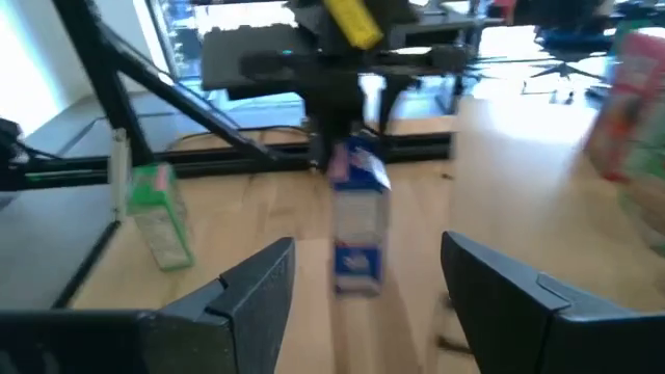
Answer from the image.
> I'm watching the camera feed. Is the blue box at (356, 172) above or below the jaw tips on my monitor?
Above
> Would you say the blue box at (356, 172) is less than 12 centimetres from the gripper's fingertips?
No
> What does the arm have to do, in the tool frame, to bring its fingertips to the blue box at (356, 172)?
Right: 0.3 centimetres, down: 2.4 centimetres, forward: 15.0 centimetres
